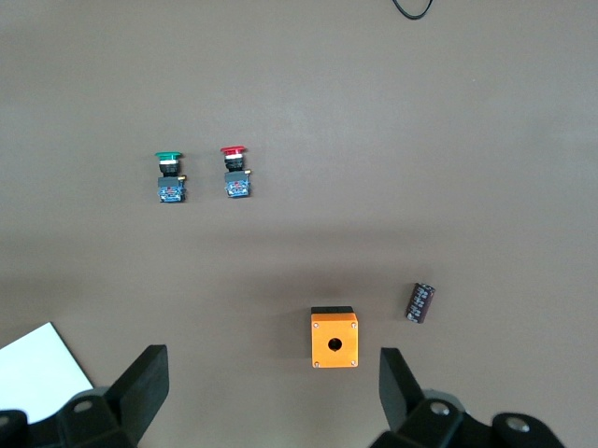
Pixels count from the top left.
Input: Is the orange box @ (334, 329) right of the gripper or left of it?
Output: right
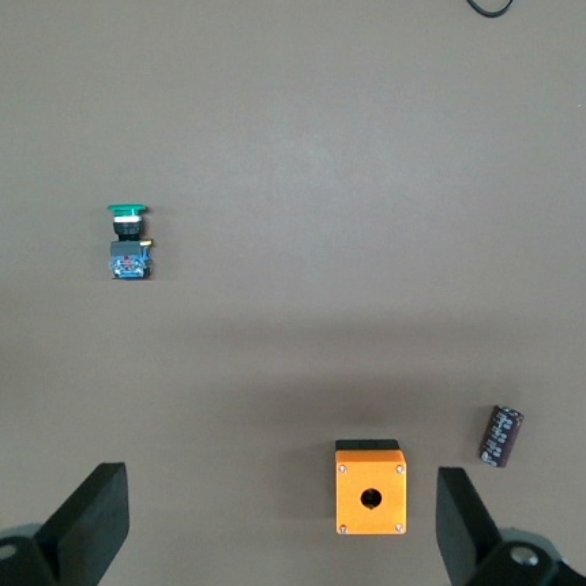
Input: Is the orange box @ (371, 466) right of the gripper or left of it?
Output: right
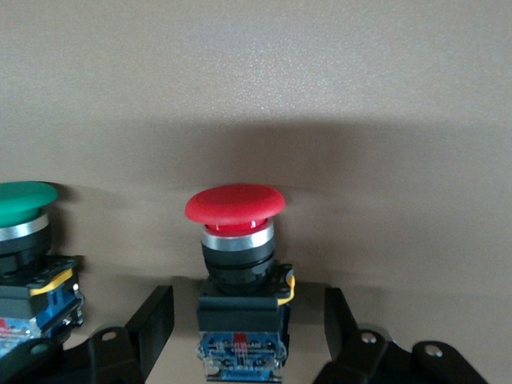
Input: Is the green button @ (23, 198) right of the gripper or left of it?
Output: left
